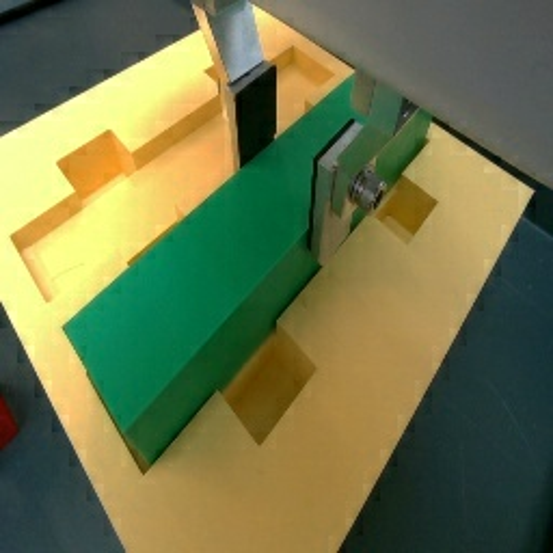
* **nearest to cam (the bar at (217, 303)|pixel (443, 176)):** the bar at (217, 303)
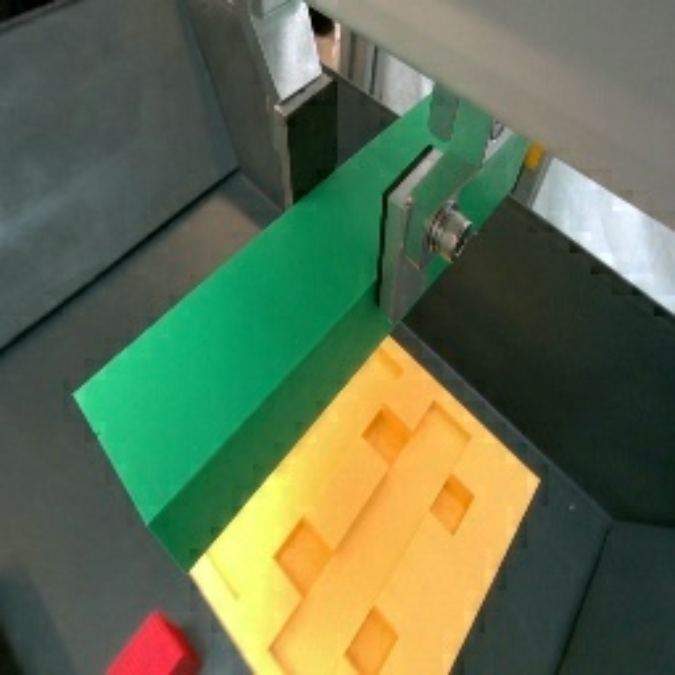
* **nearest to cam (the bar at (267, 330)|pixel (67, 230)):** the bar at (267, 330)
